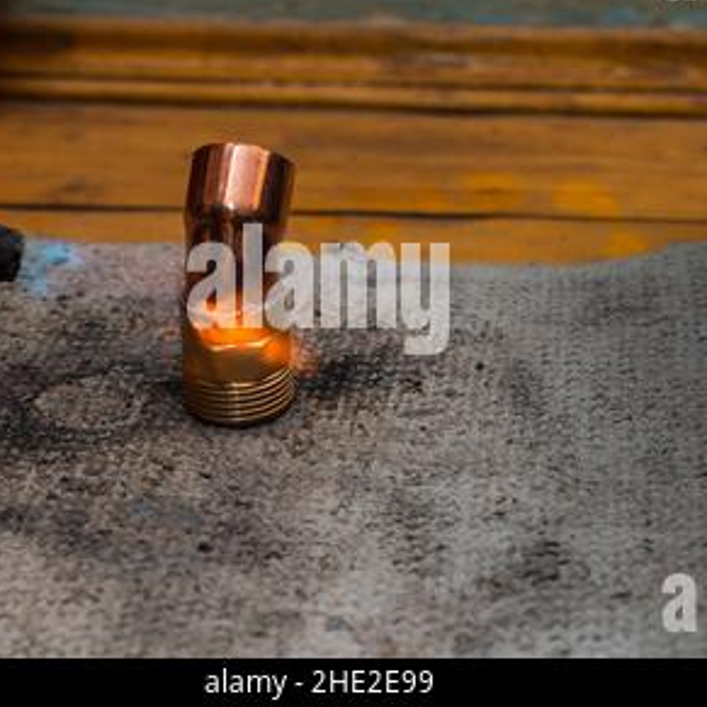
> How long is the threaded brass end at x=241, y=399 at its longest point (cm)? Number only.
2.5
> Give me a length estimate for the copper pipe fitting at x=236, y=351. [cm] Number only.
6.3
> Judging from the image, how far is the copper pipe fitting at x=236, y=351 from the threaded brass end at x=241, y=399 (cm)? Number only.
1.3
